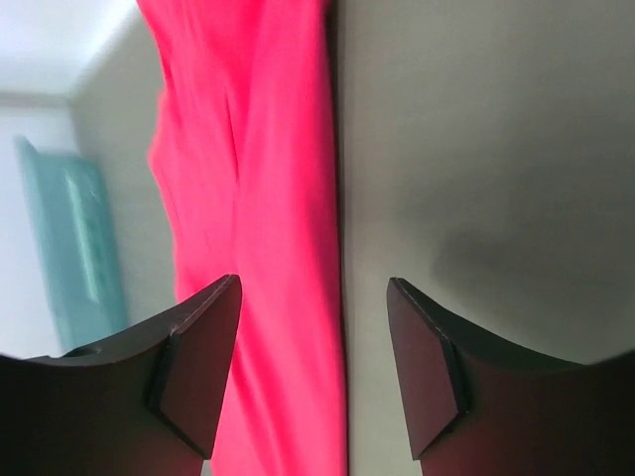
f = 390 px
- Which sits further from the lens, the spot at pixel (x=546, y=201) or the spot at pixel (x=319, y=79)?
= spot at pixel (x=319, y=79)
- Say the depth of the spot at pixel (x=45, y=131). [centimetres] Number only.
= 68.1
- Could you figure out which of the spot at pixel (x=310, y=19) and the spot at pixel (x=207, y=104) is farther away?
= spot at pixel (x=207, y=104)
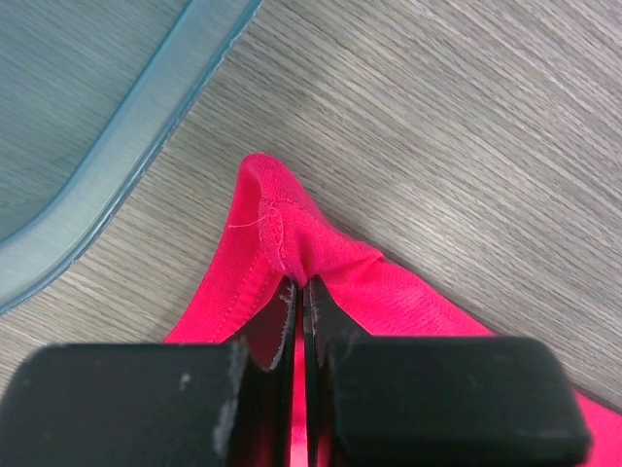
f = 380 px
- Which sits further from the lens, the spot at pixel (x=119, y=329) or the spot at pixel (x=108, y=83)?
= spot at pixel (x=119, y=329)
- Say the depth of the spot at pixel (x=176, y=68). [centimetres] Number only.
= 7.6
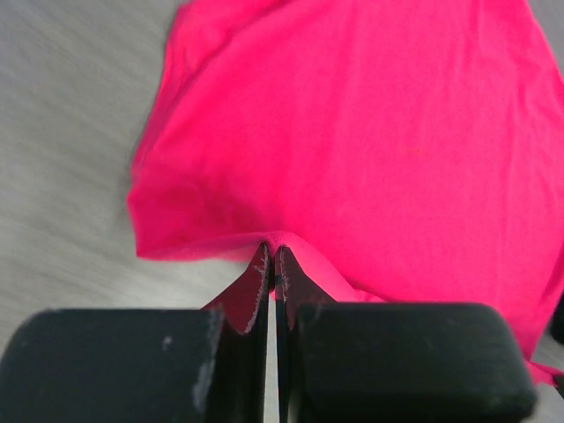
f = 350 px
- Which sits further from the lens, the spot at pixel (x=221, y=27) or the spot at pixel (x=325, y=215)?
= spot at pixel (x=325, y=215)
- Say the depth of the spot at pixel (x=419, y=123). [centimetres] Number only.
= 34.6
